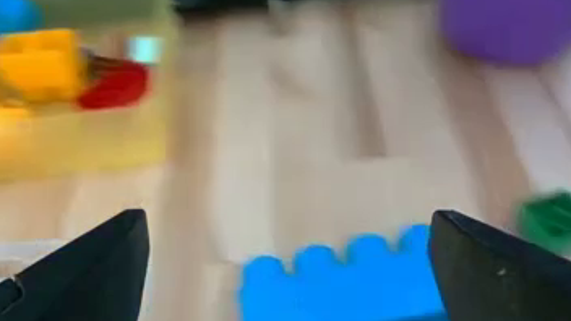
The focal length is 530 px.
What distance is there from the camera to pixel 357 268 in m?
0.30

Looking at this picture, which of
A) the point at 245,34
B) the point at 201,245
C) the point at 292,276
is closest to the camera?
the point at 292,276

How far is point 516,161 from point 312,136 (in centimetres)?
14.7

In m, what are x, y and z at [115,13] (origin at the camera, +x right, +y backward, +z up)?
(-0.166, -0.496, 0.143)

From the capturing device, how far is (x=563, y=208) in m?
0.33

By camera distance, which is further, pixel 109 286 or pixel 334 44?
pixel 334 44

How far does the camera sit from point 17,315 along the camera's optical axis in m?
0.06

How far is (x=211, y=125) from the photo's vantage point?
0.43 metres

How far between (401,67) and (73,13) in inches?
12.33

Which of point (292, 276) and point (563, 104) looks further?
point (563, 104)

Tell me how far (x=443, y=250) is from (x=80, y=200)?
34.3 cm

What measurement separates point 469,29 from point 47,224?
1.179 feet

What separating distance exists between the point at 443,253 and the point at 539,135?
0.33 metres

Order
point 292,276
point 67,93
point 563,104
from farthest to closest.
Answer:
point 67,93 > point 563,104 > point 292,276

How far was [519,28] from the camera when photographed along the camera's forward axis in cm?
40.2

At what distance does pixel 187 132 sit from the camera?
16.87 inches

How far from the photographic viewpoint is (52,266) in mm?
75

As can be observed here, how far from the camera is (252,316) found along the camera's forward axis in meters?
0.29

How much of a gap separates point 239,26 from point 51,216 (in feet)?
0.84

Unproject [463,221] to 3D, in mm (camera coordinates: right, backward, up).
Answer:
(33, -101, -11)

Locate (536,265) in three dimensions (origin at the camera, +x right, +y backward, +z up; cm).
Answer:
(3.7, -8.1, -1.6)

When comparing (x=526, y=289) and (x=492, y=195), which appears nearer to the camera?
(x=526, y=289)

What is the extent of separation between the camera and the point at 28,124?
1.172ft
